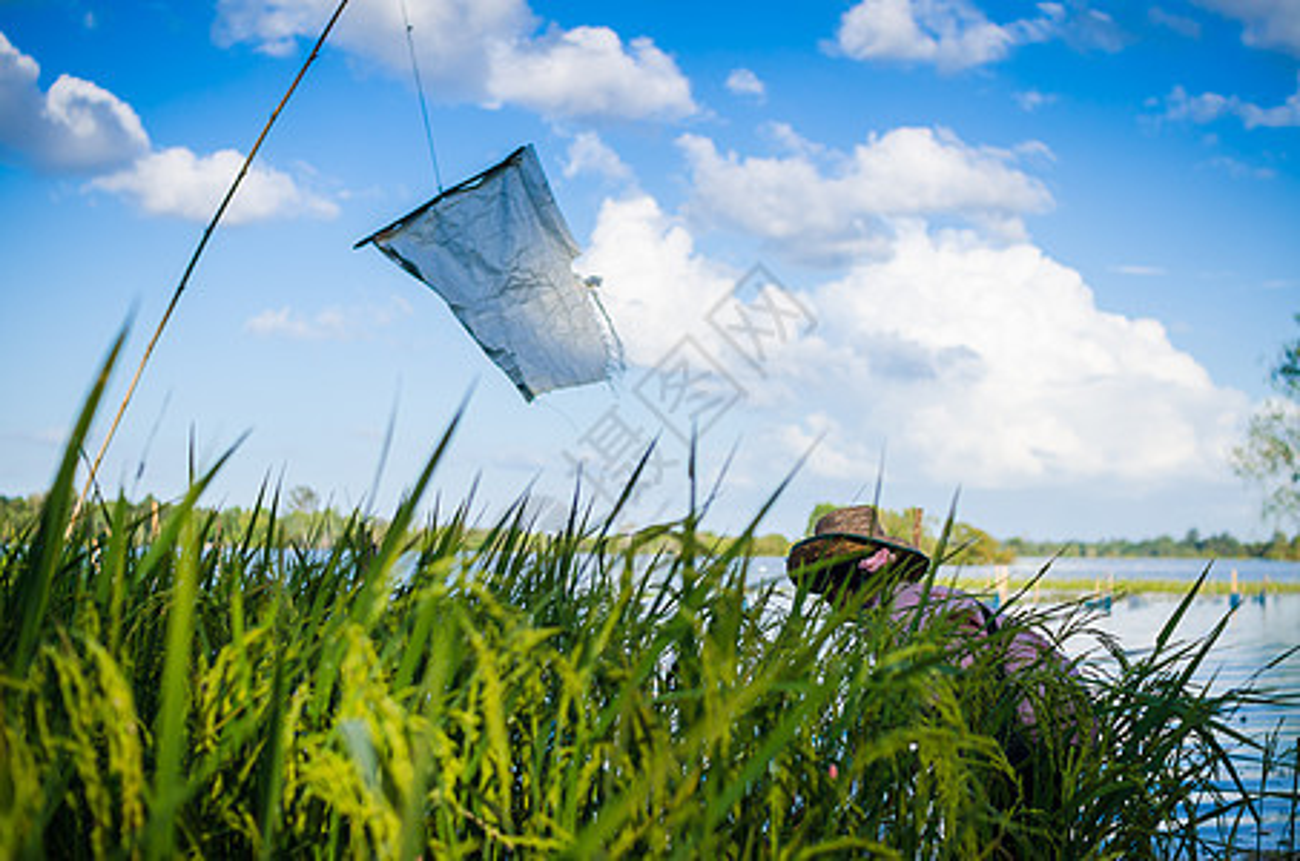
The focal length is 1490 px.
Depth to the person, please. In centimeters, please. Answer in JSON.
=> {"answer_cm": 297}
